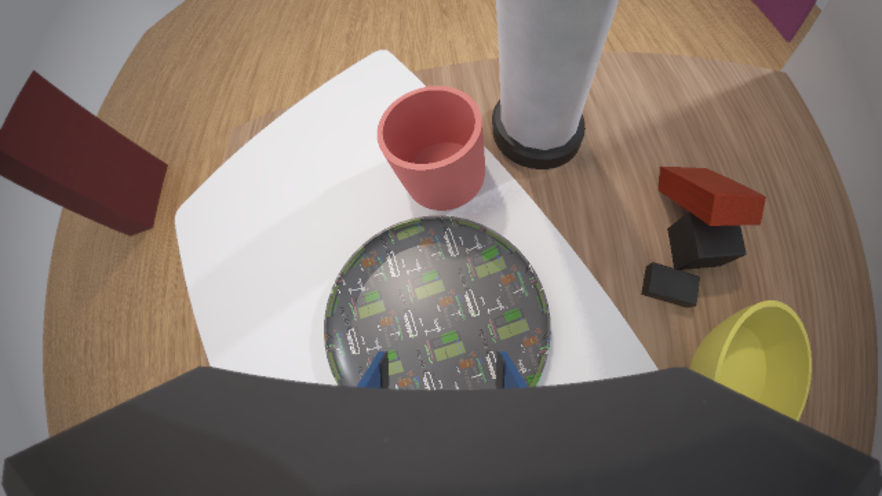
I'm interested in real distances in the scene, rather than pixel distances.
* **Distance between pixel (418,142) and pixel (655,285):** 24.5 cm
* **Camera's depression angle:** 71 degrees
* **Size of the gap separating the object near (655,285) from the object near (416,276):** 8.7 cm
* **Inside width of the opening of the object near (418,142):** 7.0 cm
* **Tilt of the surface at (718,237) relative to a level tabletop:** 0 degrees
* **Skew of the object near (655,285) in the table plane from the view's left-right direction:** 19 degrees
